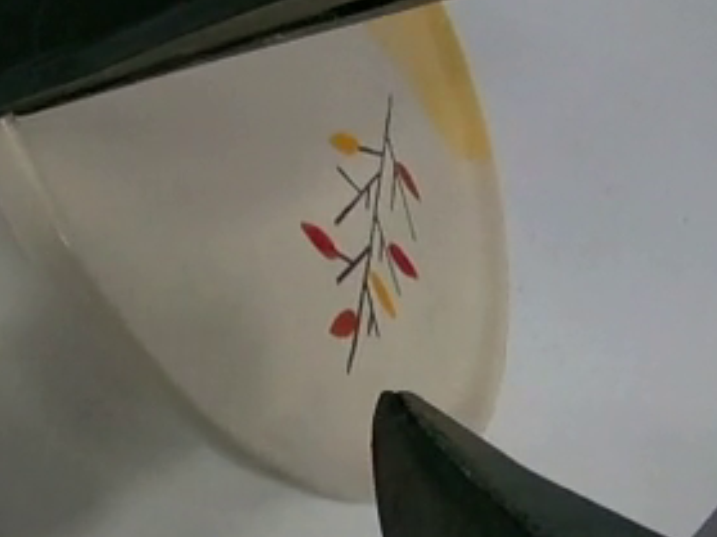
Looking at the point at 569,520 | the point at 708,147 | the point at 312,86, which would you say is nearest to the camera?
the point at 569,520

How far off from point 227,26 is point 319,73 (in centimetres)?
14.6

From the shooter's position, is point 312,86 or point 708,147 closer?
point 312,86

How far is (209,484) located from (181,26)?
16.2 cm

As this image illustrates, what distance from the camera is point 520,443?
0.327 m

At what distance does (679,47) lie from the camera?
41.8 centimetres

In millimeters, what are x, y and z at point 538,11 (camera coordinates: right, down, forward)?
(61, -89, 366)

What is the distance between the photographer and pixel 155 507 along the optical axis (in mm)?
242

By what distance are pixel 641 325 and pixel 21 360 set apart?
0.229 meters

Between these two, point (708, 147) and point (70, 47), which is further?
point (708, 147)

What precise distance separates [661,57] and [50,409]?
282 millimetres

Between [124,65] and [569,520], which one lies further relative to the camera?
[124,65]

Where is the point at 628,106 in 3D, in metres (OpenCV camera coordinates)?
(0.096, -0.059, 0.391)

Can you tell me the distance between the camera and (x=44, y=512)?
0.224 meters

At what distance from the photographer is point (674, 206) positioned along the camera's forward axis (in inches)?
15.66

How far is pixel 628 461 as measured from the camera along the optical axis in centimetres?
35.8

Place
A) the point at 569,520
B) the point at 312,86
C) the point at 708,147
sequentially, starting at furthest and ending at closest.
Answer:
the point at 708,147, the point at 312,86, the point at 569,520

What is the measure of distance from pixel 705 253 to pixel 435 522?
0.311 meters

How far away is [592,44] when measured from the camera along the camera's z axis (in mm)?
383

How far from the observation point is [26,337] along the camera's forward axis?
0.228 meters

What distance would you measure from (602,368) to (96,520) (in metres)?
0.191

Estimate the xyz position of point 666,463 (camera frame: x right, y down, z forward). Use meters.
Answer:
(0.105, 0.068, 0.371)

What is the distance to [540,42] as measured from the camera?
36.5 cm
